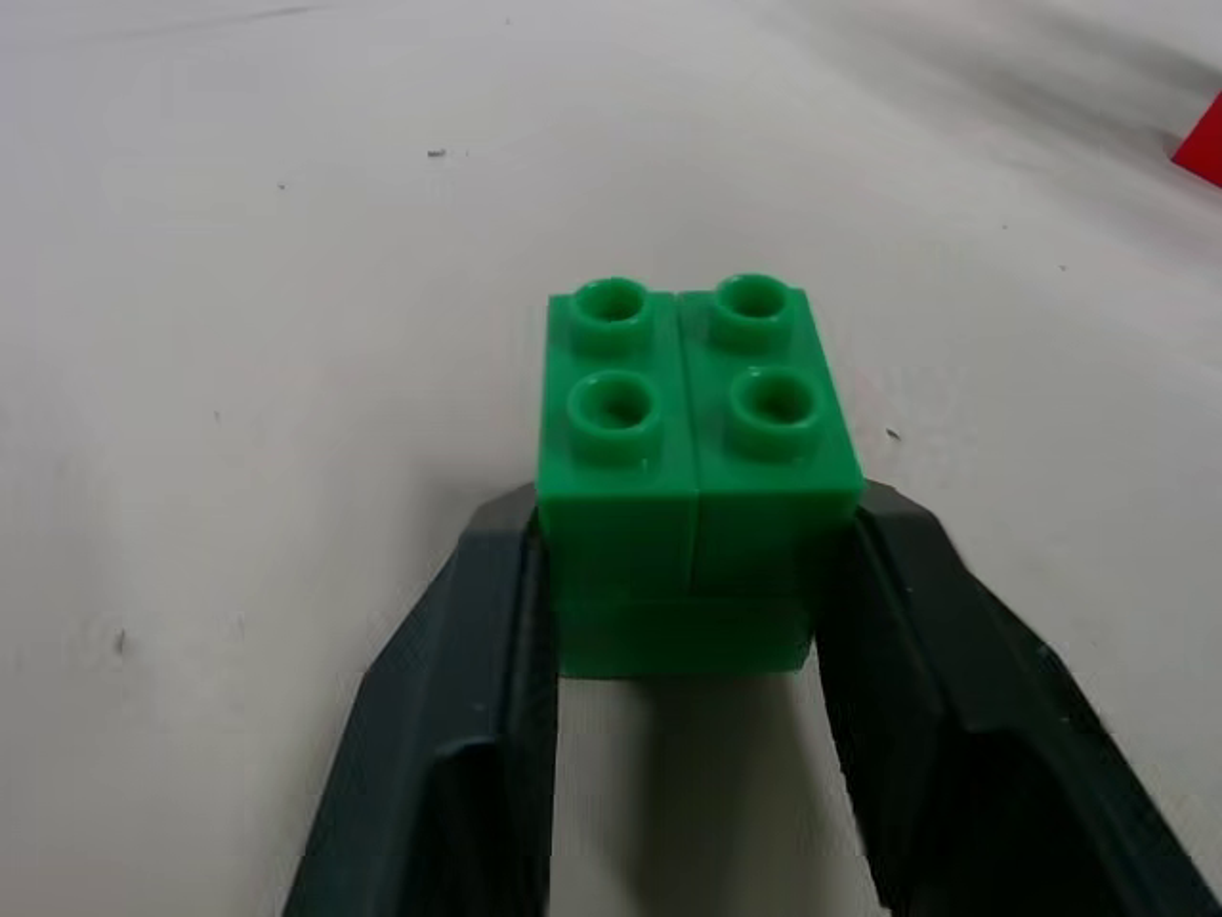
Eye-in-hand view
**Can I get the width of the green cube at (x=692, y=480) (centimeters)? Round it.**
Around 3 centimeters

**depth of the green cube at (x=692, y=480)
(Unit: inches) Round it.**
Around 3 inches

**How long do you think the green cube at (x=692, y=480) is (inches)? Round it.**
Around 2 inches

